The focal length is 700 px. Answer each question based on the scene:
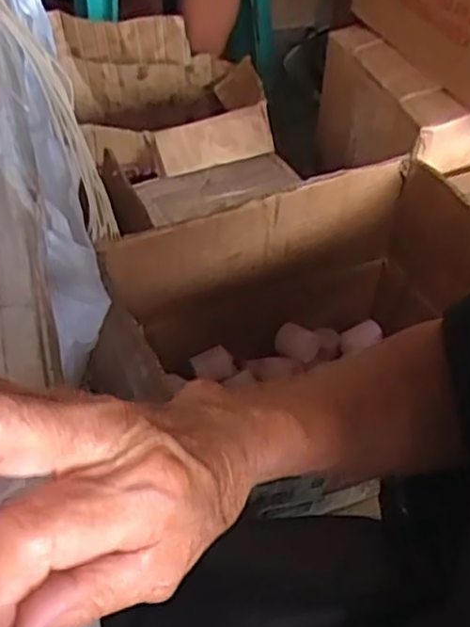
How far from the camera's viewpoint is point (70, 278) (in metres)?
0.450

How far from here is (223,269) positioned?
0.722 meters

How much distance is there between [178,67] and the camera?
1.375 meters

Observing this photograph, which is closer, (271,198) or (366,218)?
(271,198)

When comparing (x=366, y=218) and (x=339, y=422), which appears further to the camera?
(x=366, y=218)

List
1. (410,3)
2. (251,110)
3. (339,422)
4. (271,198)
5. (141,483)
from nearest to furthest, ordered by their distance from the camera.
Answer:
(141,483) → (339,422) → (271,198) → (410,3) → (251,110)

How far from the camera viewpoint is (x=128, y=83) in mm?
1401

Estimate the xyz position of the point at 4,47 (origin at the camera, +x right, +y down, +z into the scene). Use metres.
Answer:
(-0.160, -0.177, 0.513)

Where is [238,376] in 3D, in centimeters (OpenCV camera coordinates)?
(0.3, 7.4, 79.5)

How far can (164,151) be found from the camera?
3.875ft

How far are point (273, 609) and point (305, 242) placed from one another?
441 mm

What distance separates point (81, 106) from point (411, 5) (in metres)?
0.690

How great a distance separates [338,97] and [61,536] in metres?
1.198

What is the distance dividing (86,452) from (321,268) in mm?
616

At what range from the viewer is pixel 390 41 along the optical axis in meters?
1.112

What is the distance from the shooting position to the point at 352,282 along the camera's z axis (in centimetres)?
82.3

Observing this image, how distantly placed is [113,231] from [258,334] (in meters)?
0.245

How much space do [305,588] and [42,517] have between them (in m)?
0.268

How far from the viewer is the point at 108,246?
63.3 centimetres

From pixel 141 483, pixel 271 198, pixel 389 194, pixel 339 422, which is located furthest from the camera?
pixel 389 194

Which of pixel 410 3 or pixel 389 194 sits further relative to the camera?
pixel 410 3

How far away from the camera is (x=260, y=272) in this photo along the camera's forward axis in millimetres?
748

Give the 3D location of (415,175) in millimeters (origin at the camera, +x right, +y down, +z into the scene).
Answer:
(171, -125, 713)
